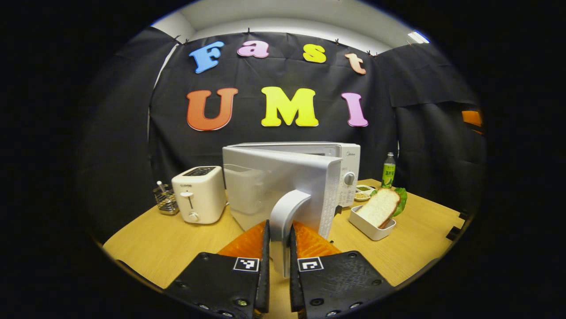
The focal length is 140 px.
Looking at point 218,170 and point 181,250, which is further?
point 218,170

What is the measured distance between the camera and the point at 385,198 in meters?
0.301

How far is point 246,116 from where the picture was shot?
72.3cm

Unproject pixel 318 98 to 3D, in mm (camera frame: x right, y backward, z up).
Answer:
(231, -779, 442)

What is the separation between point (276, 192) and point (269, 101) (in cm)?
72.3

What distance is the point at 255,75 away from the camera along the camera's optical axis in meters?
0.706

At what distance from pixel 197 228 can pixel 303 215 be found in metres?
0.334

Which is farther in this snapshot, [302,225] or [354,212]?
[354,212]

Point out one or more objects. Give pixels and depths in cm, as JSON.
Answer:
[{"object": "green bottle", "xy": [388, 170], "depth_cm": 51.0}, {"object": "white door handle", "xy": [285, 221], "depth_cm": 11.5}, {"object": "microwave door", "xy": [273, 188], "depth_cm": 16.6}, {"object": "small white tray", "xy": [366, 226], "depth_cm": 27.3}, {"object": "microwave oven", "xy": [329, 153], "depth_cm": 37.2}, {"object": "white toaster", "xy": [199, 200], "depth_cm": 30.8}]

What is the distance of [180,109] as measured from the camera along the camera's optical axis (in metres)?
0.601

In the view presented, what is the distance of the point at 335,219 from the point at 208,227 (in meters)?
0.371

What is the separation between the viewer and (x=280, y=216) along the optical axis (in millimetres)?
120

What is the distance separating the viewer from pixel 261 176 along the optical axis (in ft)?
0.610

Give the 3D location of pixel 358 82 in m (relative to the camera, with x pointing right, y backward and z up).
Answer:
(0.582, -0.788, 0.674)

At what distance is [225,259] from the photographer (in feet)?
0.202

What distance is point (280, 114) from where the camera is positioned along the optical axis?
0.759 meters

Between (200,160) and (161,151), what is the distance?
26.5cm

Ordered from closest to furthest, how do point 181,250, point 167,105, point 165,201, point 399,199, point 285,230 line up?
point 285,230 → point 181,250 → point 399,199 → point 165,201 → point 167,105
